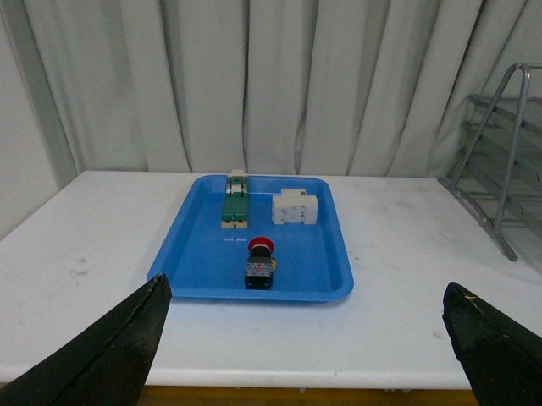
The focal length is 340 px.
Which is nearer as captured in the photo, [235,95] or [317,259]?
[317,259]

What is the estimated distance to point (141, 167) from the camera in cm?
73.0

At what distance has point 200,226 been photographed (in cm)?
58.2

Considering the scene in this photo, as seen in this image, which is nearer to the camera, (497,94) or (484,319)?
(484,319)

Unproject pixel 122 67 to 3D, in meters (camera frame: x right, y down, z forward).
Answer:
(-0.268, -0.255, 0.607)

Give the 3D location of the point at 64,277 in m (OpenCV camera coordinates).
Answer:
(-0.288, 0.098, 0.469)

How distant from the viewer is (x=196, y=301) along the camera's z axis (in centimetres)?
43.7

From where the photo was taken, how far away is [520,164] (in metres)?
0.531

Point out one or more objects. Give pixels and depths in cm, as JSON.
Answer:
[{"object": "blue tray", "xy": [204, 262], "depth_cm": 50.3}]

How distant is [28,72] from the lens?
1.991ft

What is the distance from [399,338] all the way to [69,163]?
28.07 inches

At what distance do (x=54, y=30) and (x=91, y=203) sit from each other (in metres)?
0.305

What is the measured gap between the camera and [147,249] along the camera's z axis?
1.722ft

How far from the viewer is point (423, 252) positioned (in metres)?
0.532

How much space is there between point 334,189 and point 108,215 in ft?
1.437

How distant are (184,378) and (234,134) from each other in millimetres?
467

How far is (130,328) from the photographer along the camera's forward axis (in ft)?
0.253

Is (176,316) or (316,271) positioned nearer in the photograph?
(176,316)
